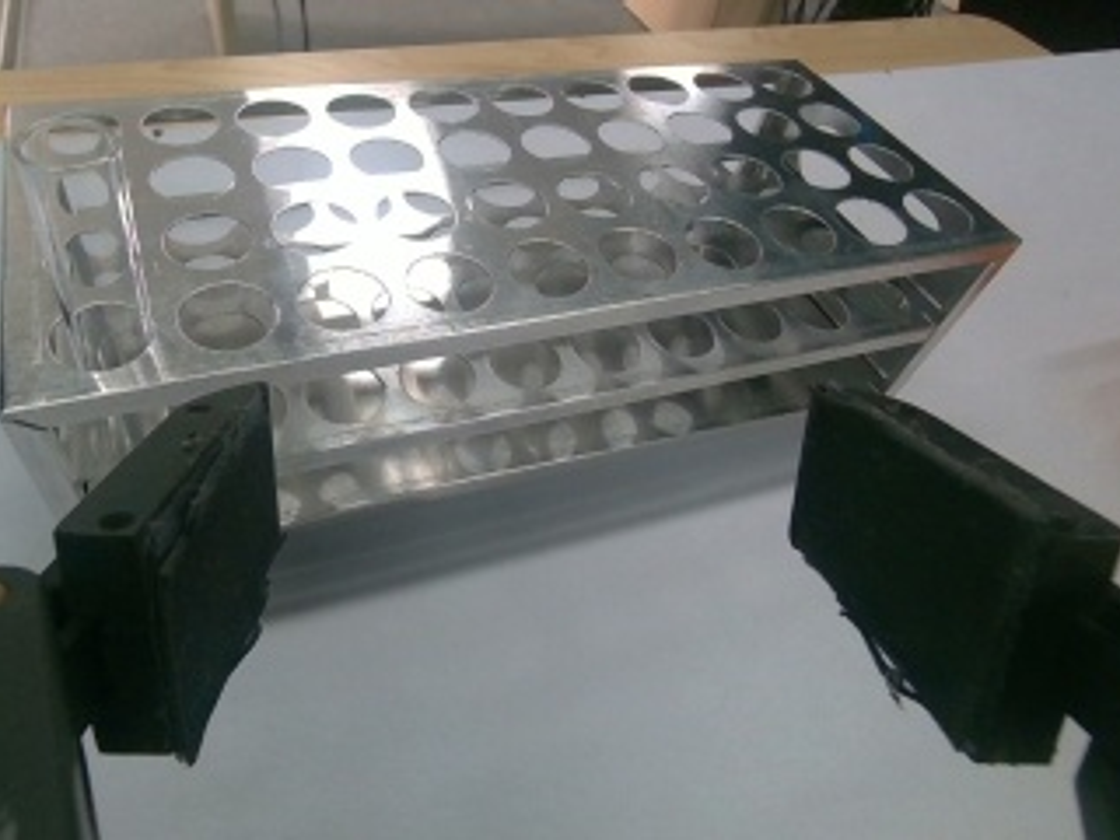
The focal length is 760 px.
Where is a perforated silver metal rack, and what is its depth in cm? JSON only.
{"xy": [533, 271], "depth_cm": 17.1}
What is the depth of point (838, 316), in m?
0.214
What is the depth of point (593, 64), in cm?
44.5
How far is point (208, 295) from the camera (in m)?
0.154
